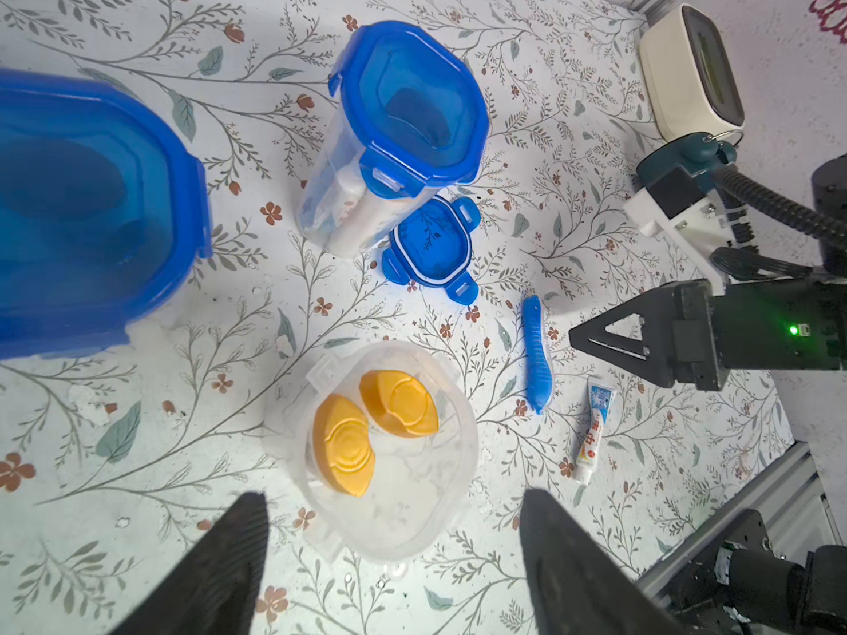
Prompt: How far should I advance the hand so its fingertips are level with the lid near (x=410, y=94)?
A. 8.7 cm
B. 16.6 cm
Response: B

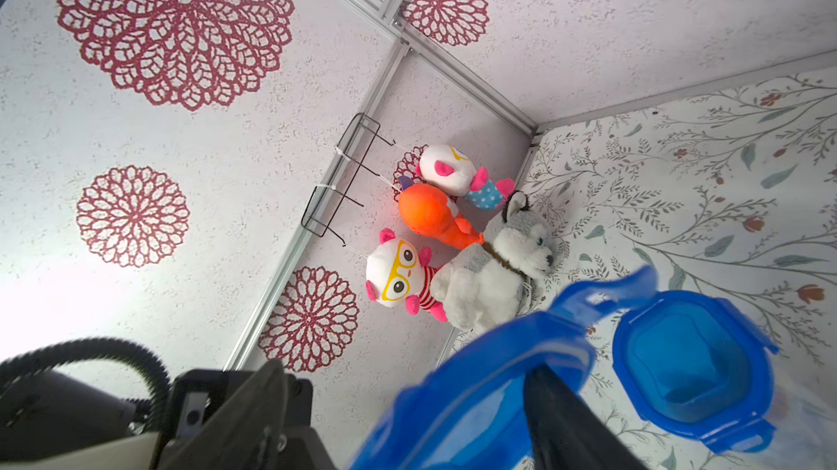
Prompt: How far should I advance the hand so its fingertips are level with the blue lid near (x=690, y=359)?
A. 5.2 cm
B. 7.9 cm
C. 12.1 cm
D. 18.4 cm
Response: B

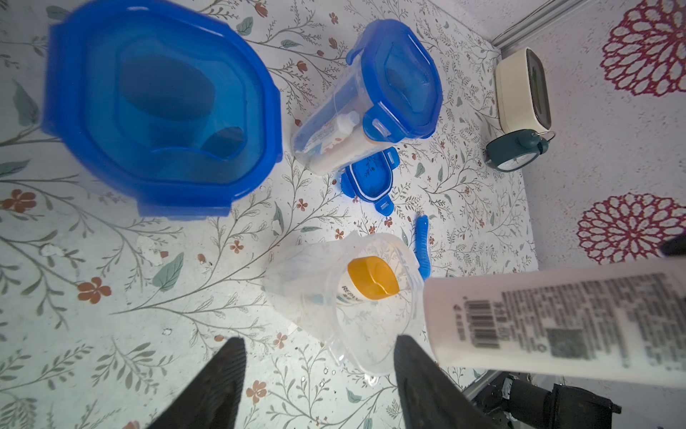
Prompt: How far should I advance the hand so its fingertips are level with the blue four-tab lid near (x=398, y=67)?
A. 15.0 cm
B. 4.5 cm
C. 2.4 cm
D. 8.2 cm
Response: A

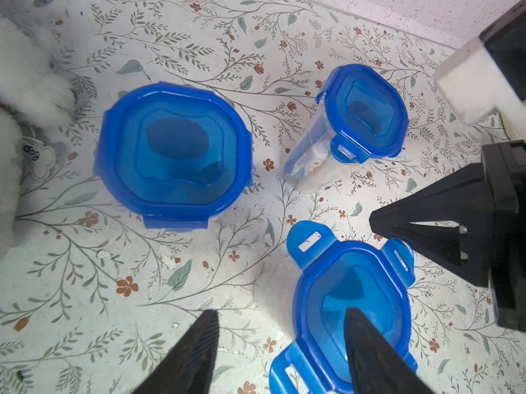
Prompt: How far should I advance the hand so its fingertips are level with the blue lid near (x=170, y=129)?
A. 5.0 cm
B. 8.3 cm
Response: B

